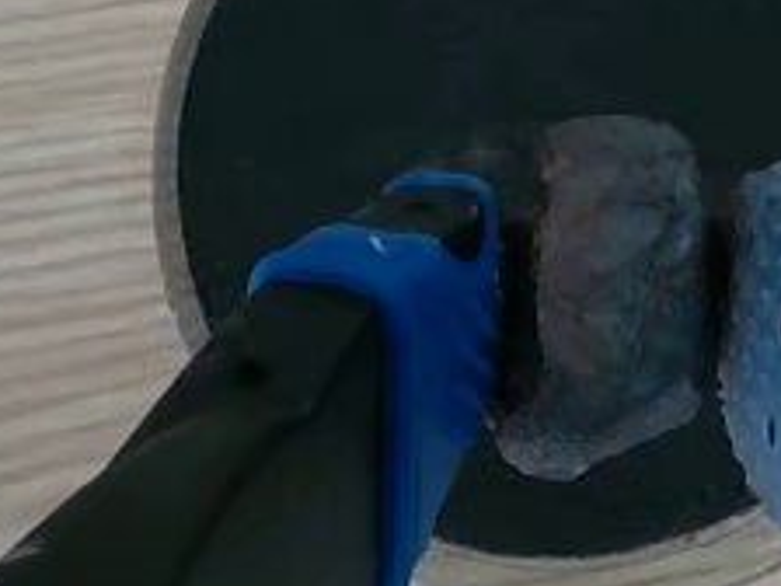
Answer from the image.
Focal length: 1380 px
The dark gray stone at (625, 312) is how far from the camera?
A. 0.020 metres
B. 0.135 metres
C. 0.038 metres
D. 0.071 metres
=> B
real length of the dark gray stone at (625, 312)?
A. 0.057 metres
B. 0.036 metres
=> B
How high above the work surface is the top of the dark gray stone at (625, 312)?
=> 0.019 metres
